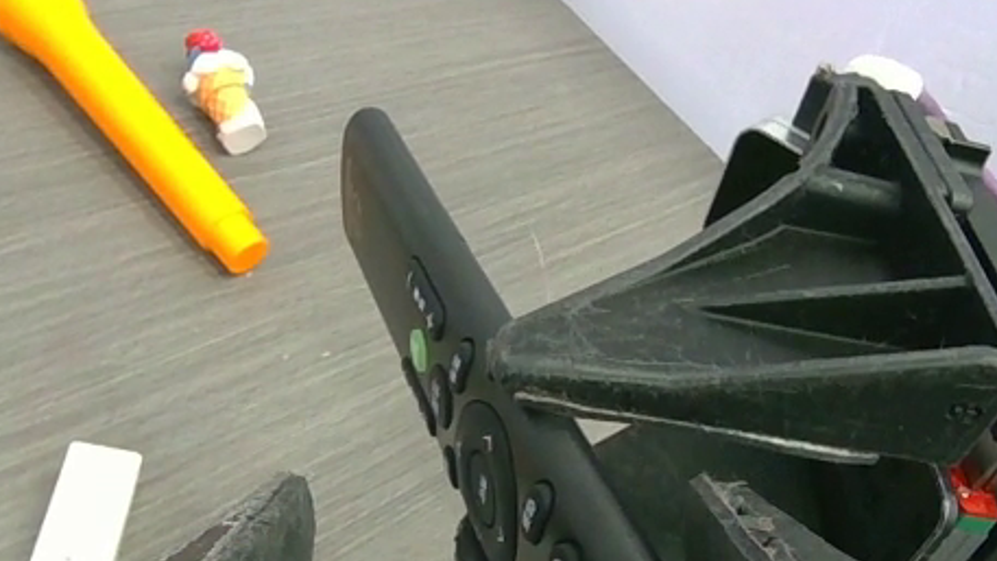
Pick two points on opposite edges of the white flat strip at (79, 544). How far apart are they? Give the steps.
Physical span ≈ 3.1 cm
Opposite edges: (41, 531), (117, 557)
Apparent span = √((117 - 41)² + (557 - 531)²) = 80 px
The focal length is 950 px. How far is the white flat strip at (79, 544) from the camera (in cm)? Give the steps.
Distance = focal length × physical span / apparent span = 950 × 3.1 / 80 = 36.8 cm
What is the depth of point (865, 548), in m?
0.181
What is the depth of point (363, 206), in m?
0.210
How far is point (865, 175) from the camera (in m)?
0.199
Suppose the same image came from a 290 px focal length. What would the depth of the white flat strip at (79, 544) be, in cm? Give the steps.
Distance = focal length × physical span / apparent span = 290 × 3.1 / 80 = 11.2 cm
